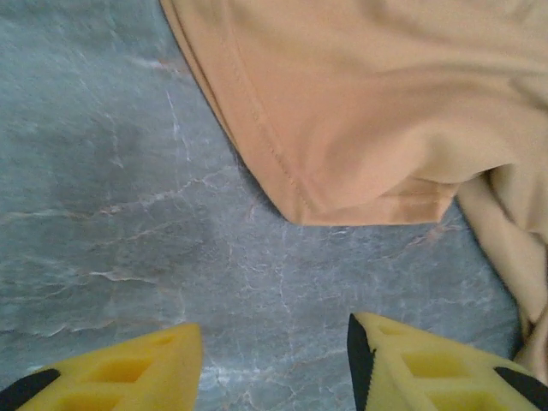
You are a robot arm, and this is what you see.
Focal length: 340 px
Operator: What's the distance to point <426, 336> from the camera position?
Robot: 2.8 in.
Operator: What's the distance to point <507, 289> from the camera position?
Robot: 9.9 in.
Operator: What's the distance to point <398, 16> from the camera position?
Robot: 6.2 in.
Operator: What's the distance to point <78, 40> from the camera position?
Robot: 4.4 in.
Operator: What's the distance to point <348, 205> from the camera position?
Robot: 5.8 in.
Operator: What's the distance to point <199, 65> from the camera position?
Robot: 5.1 in.
